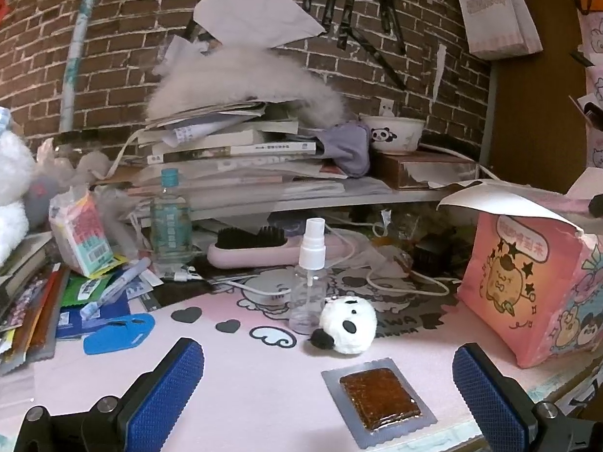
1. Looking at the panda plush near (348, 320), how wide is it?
It measures about 45 millimeters.
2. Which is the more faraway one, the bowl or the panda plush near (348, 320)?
Farther: the bowl
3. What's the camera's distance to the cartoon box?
Maybe 208 millimeters.
